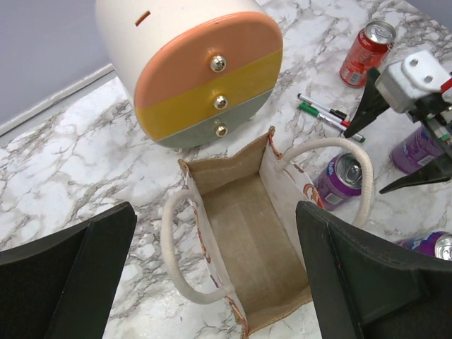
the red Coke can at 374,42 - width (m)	0.062
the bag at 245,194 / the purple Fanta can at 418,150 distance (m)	0.289
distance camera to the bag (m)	0.485
